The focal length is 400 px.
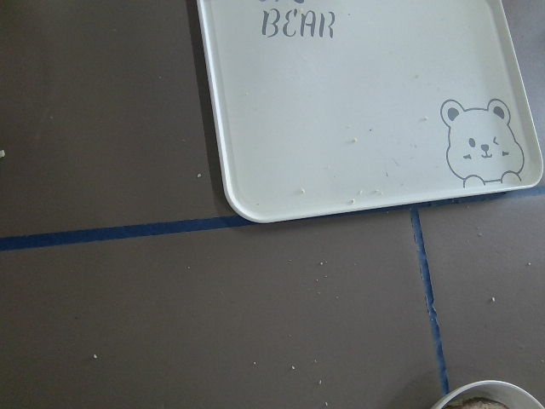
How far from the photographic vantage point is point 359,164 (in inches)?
15.51

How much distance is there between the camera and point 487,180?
1.457 feet

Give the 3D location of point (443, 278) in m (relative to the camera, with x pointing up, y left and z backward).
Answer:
(-0.073, -0.174, -0.405)

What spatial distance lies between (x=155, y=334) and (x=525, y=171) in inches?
17.45

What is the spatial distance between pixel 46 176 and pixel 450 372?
1.322ft

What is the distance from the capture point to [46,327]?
0.941 ft

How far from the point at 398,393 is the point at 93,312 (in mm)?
277

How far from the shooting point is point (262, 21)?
387 millimetres

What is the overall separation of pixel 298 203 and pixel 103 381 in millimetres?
212

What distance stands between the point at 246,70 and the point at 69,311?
10.00 inches

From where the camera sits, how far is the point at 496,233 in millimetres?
438

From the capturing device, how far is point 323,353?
35.0 centimetres

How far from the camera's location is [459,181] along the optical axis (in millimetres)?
431

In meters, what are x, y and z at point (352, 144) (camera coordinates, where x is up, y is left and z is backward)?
(0.062, -0.080, -0.396)

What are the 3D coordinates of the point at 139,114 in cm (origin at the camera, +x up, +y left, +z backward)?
(7.8, 11.3, -33.4)

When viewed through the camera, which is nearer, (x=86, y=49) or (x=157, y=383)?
(x=157, y=383)

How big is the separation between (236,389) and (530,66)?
1.707 ft

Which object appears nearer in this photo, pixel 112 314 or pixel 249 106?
pixel 112 314

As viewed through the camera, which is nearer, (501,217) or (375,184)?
(375,184)

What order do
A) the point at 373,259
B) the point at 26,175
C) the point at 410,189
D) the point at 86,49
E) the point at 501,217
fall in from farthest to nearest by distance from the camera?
the point at 501,217 → the point at 410,189 → the point at 373,259 → the point at 86,49 → the point at 26,175

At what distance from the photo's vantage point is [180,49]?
13.99 inches

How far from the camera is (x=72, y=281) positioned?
0.297 m

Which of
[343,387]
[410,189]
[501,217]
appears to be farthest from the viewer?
[501,217]
